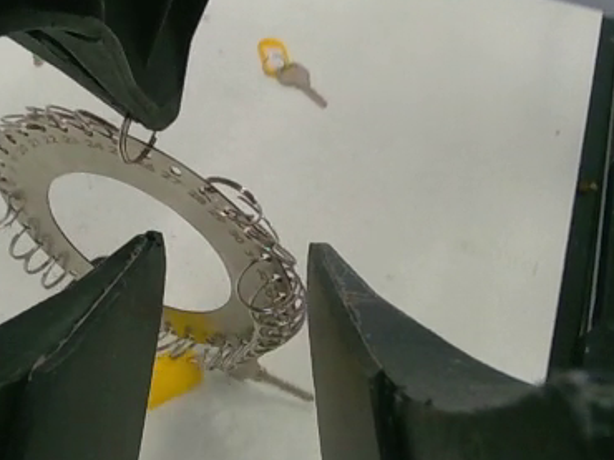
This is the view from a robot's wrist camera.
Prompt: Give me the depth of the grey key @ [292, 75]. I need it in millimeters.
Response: 511 mm

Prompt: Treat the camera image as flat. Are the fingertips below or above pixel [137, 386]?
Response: Above

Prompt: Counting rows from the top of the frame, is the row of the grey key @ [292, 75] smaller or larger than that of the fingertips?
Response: Smaller

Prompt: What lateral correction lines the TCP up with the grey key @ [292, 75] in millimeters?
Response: Right by 31 mm

